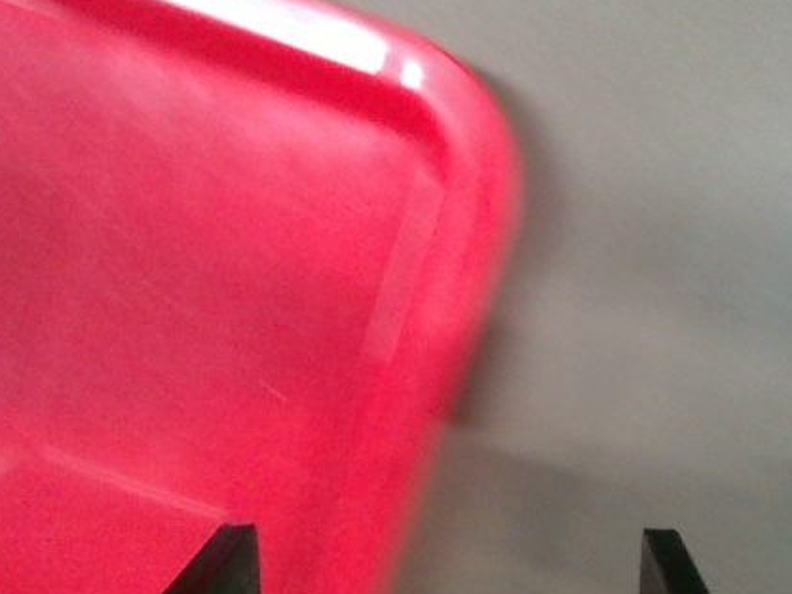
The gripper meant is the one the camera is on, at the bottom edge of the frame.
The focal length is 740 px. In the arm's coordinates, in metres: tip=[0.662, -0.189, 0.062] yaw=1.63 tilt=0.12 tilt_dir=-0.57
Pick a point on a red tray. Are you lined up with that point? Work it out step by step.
Red tray: pixel (226, 198)
Going straight down, the gripper lands at: (476, 465)
Gap right in the image ≈ -0.071 m
Gap up in the image ≈ 0.083 m
Image right, in the arm's axes = (cos(yaw), sin(yaw)) = (cos(1.63), sin(1.63)) = (-0.059, 0.998)
Image up, in the arm's axes = (-sin(yaw), cos(yaw)) = (-0.998, -0.059)
Move = gap right × image right + gap up × image up = -0.071 × (-0.059, 0.998) + 0.083 × (-0.998, -0.059) = (-0.079, -0.076) m
Target = tip + move = (0.662, -0.189) + (-0.079, -0.076) = (0.583, -0.265) m
Length of the move = √((-0.079)² + (-0.076)²) = 0.110 m
Lined up (within 0.02 m)? 0.110 ≥ 0.02, so no
